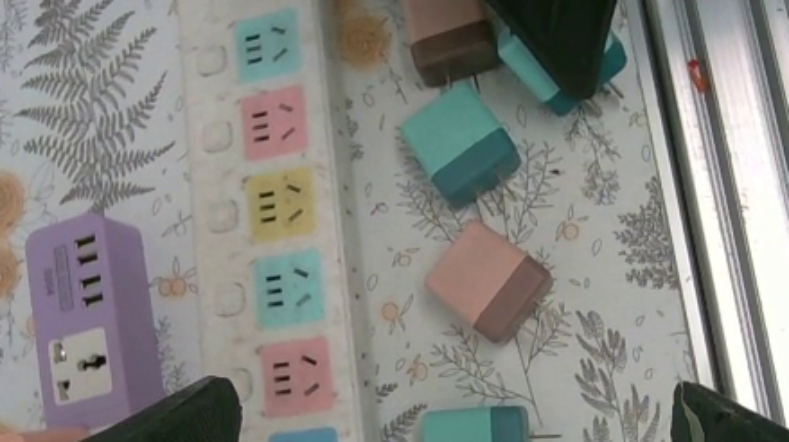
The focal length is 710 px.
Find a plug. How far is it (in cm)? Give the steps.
Location: (455, 135)
Opposite edges: (433, 103), (490, 188)
Size in pixels = √((490 − 433)² + (188 − 103)²) = 102 px
Actual size ≈ 4.9 cm
Distance = focal length × actual size ÷ size in pixels = 710 × 4.9 ÷ 102 = 34.1 cm
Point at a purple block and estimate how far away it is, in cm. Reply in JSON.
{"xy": [99, 363], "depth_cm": 35.2}
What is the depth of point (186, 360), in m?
0.37
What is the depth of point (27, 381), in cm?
39.3
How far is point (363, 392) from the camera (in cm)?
32.7
